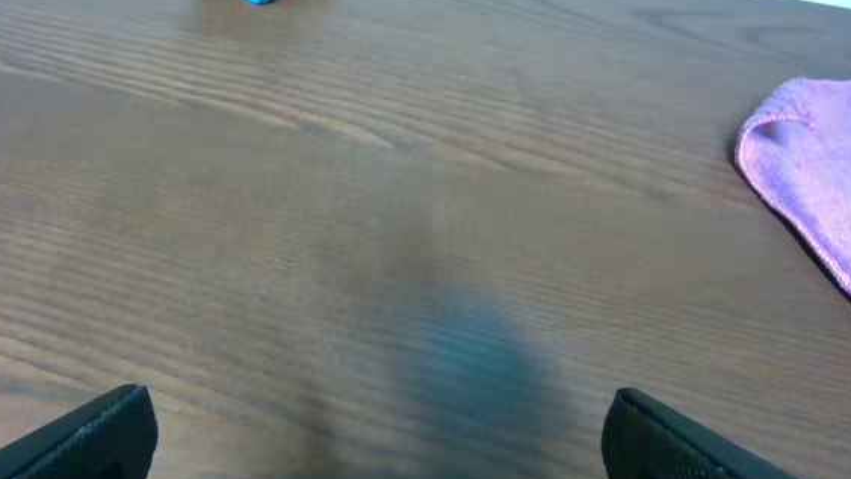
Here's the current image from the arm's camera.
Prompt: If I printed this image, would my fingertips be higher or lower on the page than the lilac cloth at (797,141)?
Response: In the image, the fingertips appear lower than the lilac cloth at (797,141).

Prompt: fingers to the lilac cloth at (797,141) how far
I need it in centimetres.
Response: The lilac cloth at (797,141) is located 41.1 cm from the end effector's fingertips.

